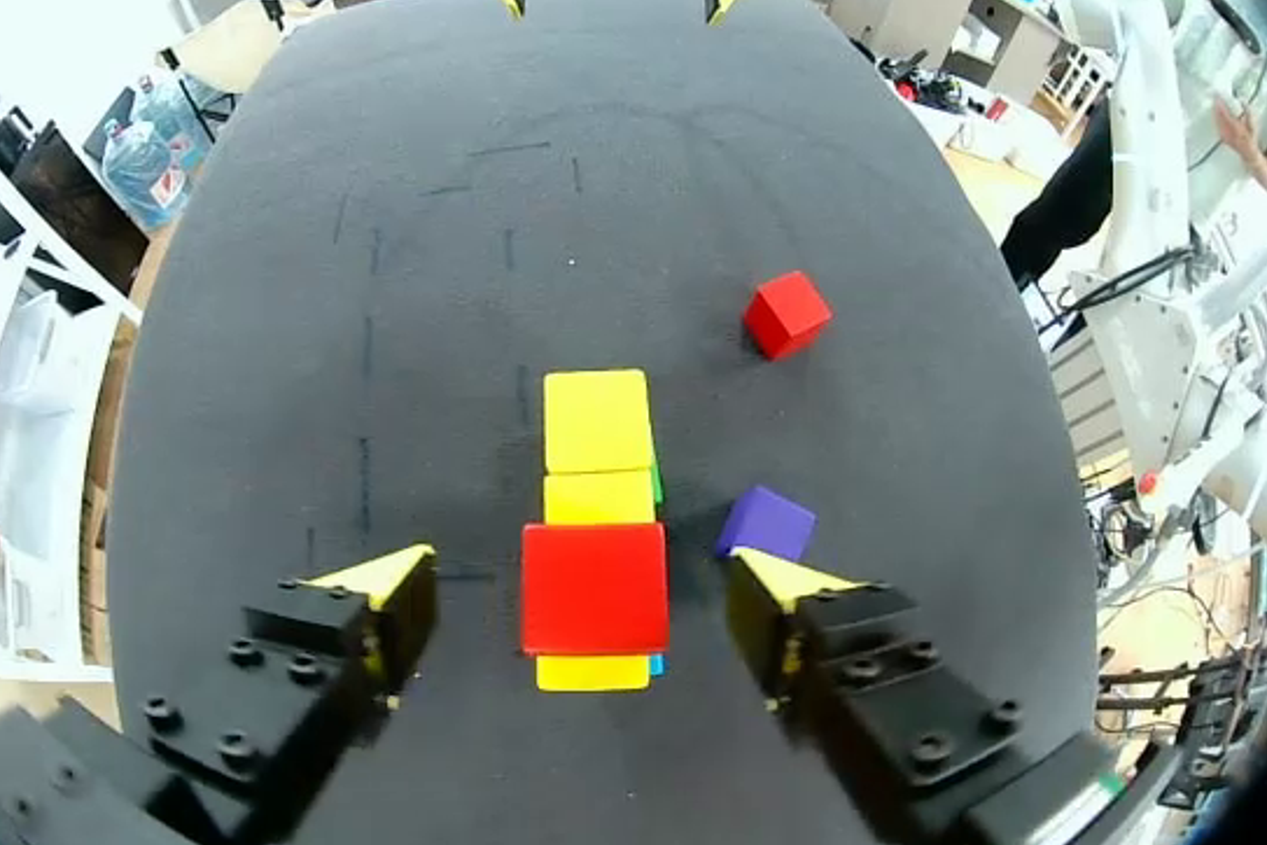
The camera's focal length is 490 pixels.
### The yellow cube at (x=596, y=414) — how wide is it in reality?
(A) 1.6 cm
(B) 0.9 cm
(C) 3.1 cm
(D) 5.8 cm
C

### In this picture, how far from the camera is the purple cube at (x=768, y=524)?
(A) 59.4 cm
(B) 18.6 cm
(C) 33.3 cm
B

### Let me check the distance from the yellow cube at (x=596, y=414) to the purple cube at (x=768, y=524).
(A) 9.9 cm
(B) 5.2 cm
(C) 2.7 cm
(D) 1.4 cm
A

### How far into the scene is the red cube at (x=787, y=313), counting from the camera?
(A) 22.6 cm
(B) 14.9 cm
A

